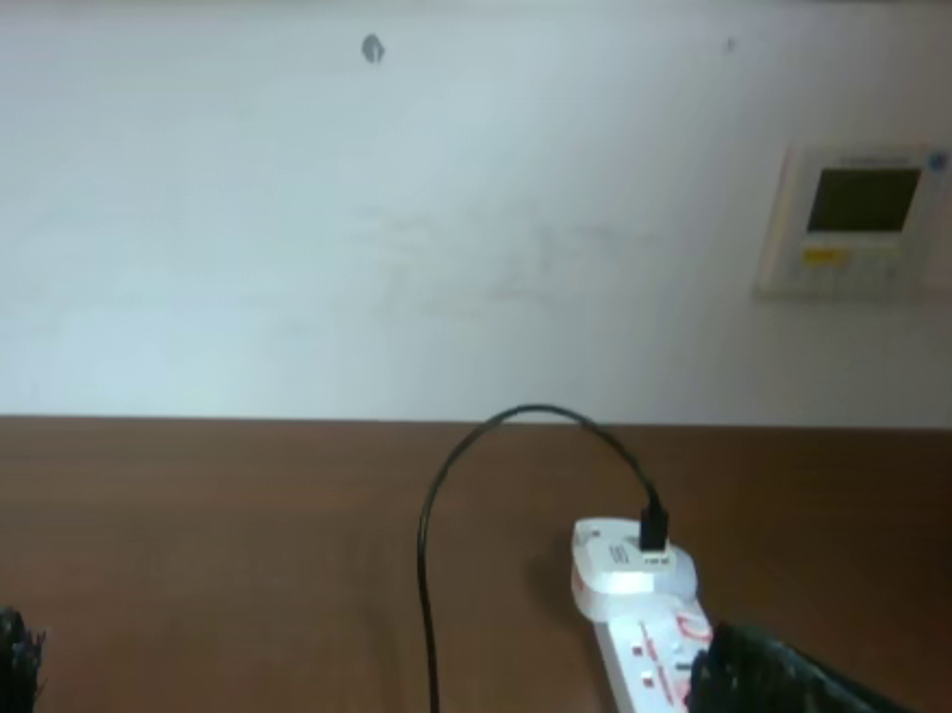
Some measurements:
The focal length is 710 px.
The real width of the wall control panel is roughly 138 mm.
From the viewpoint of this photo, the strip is 394 mm away.
